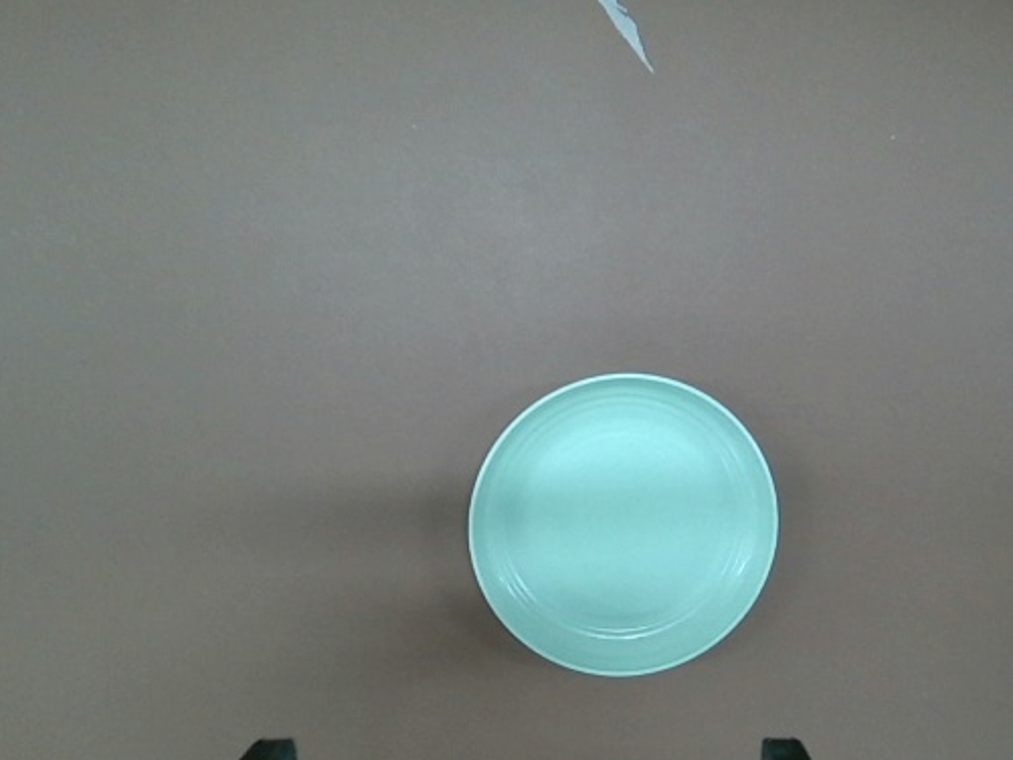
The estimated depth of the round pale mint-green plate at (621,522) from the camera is 20.4 inches.
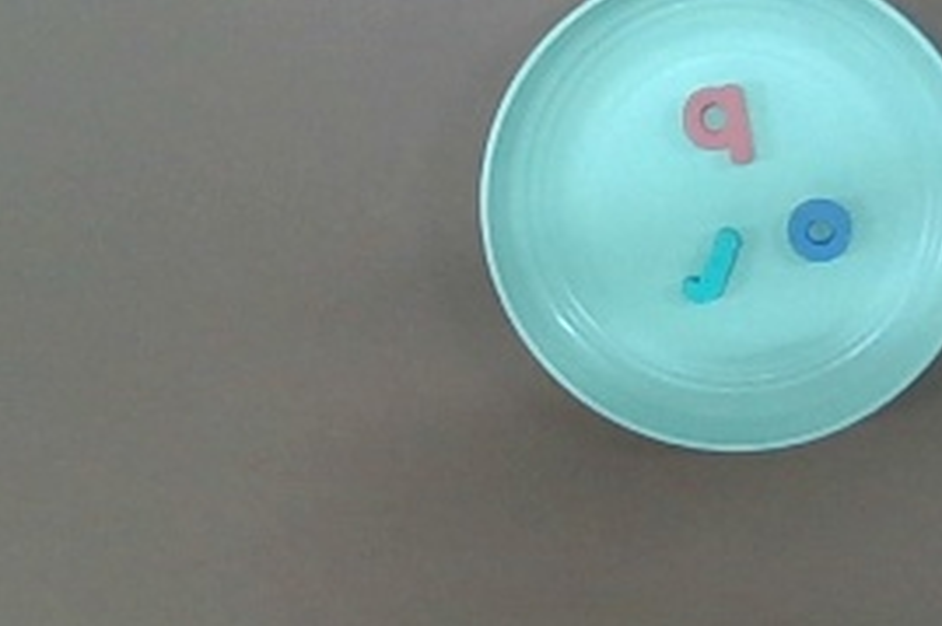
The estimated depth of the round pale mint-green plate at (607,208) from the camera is 21.7 inches.
